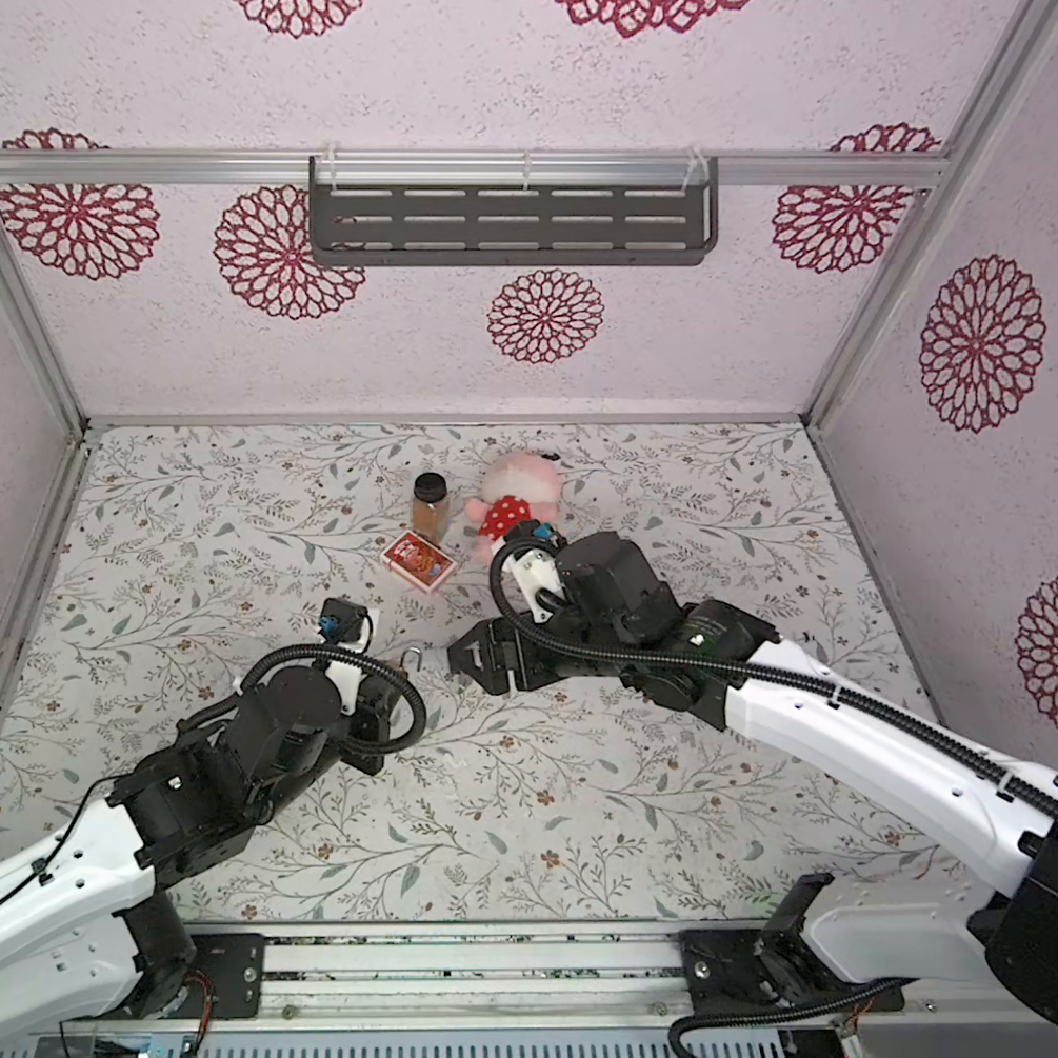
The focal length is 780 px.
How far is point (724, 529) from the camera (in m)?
1.106
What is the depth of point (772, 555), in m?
1.078
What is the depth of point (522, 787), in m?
0.874
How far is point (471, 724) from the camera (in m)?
0.922
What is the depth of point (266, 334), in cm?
116.1
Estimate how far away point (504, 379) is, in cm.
124.0
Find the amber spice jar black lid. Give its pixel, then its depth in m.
(430, 500), 1.023 m
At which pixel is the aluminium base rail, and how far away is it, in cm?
(530, 984), 75.7 cm
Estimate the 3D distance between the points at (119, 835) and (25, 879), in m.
0.058
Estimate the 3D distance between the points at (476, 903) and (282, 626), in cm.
39.7
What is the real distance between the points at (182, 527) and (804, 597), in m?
0.851
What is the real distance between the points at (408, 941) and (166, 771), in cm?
38.0
